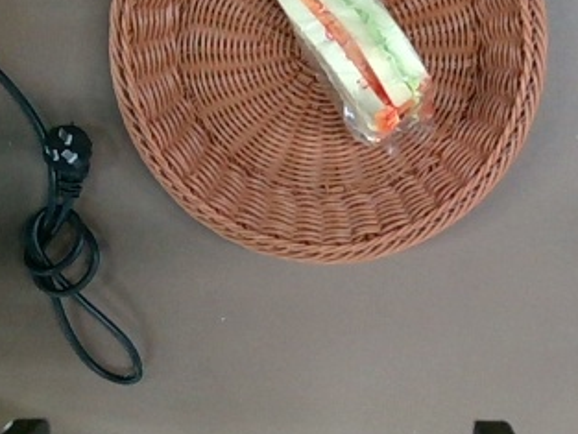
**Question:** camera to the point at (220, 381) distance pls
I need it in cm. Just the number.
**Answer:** 62.7

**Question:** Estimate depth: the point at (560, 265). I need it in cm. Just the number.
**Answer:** 56.7

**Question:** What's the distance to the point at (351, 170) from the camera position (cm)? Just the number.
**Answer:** 54.5

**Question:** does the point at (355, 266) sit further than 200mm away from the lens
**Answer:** Yep

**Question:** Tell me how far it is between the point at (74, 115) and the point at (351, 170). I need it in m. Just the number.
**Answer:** 0.219

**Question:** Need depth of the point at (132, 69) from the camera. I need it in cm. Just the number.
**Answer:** 49.6

